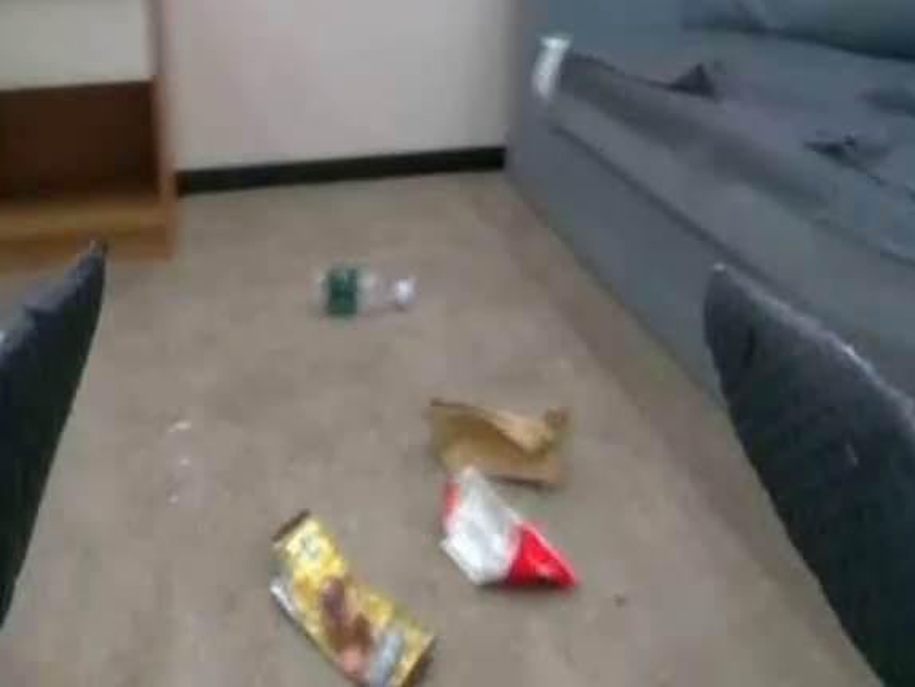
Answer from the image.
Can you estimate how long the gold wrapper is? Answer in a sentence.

It's about 20.5 centimetres long.

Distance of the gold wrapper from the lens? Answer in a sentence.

It's about 79.1 centimetres away.

